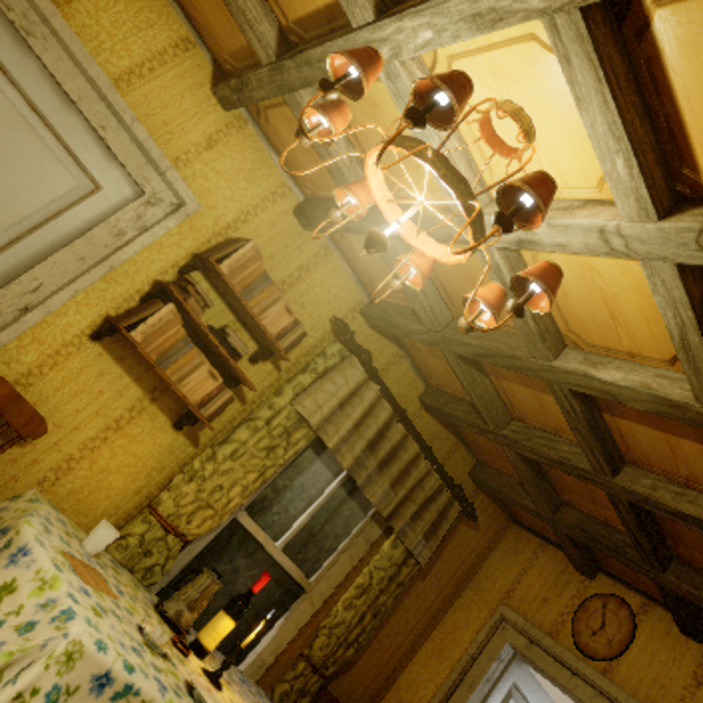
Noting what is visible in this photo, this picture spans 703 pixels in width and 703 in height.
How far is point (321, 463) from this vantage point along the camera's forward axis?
4537mm

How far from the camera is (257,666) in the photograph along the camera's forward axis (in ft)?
14.8

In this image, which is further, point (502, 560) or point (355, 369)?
point (502, 560)

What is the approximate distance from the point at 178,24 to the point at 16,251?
144cm

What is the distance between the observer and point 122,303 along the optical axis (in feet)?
11.9

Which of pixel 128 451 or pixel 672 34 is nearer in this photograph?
pixel 672 34

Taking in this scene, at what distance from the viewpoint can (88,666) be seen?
246 cm

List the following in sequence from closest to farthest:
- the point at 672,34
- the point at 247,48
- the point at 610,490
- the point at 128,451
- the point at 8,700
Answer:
the point at 672,34 < the point at 8,700 < the point at 247,48 < the point at 610,490 < the point at 128,451

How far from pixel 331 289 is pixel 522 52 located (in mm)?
2525

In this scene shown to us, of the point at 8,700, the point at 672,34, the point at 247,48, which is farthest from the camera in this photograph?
the point at 247,48

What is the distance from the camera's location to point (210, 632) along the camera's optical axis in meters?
3.59

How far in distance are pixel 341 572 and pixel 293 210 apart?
249 cm

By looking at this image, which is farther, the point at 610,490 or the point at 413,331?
the point at 413,331

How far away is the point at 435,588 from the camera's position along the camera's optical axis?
521 cm

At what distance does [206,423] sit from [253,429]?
354mm

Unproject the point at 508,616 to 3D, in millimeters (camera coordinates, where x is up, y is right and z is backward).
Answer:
(-1913, 1198, -4922)

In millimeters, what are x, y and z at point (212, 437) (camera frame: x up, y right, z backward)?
(-468, -780, -4049)

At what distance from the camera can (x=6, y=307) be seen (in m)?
3.39

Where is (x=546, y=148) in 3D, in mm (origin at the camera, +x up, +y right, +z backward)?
(710, 685, -2078)

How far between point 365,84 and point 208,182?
2.13 metres

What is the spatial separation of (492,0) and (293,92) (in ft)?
4.78

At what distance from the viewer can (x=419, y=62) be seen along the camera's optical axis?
7.31 ft

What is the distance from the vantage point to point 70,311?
11.6 ft
